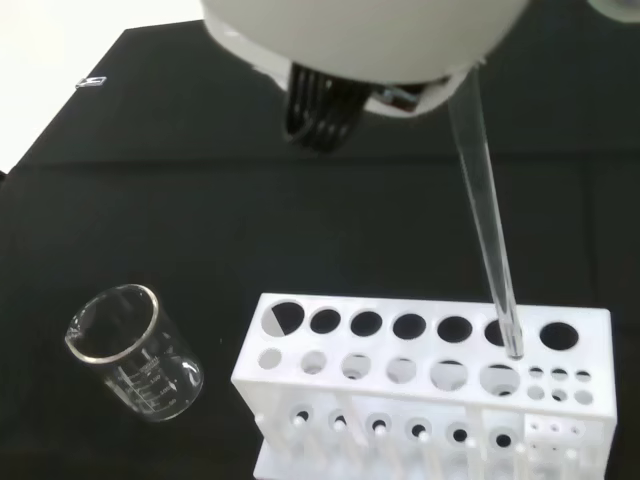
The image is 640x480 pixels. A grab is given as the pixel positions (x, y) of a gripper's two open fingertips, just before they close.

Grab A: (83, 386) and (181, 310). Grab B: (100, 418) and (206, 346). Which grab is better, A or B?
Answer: A

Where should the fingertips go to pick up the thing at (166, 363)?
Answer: [[77, 379], [176, 303]]

